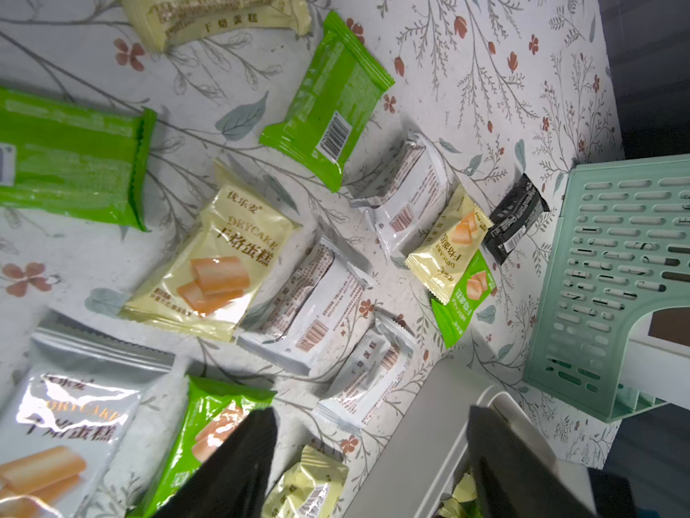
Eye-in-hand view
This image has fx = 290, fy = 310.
Is the spot at (433,173) further back in the scene than the spot at (477,103)? Answer yes or no. No
Is the spot at (375,366) further back in the scene than the spot at (618,350)? Answer yes or no. No
Is the spot at (503,400) further back in the scene than the spot at (668,134)? Answer yes or no. No
Tell me how far into the scene the spot at (410,478) sits, measured from the camera. Give it in cm. 22.3 cm
